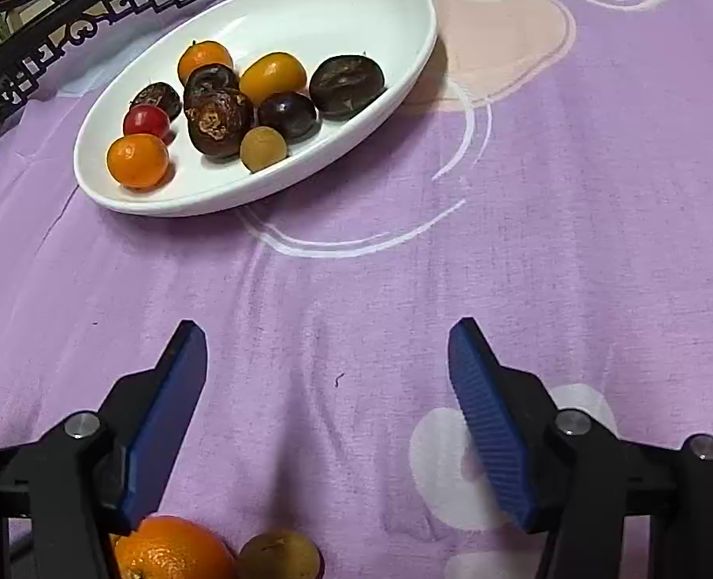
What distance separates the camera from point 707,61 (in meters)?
0.20

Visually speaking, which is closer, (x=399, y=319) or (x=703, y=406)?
(x=703, y=406)

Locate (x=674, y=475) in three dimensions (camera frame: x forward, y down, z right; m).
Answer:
(0.071, 0.037, 0.058)

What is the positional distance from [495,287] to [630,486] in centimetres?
11.6

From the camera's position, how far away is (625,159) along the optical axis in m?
0.19

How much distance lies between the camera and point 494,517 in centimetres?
13.8

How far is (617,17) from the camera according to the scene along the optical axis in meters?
0.24

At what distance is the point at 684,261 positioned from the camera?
155mm

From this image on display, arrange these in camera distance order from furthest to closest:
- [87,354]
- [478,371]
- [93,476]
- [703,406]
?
[87,354]
[703,406]
[478,371]
[93,476]

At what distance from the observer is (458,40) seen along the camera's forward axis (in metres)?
0.28

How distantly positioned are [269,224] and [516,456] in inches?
7.19

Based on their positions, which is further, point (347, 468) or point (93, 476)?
point (347, 468)

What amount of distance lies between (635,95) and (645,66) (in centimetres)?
2.9

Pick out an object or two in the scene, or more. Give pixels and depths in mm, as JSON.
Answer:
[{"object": "white oval plate", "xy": [337, 14], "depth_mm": 319}]

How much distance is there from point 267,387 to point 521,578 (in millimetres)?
118

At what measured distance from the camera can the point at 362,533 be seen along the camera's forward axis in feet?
0.48

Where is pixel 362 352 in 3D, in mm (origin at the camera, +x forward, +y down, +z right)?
(185, 24, 2)

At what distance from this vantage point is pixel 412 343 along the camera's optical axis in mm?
181
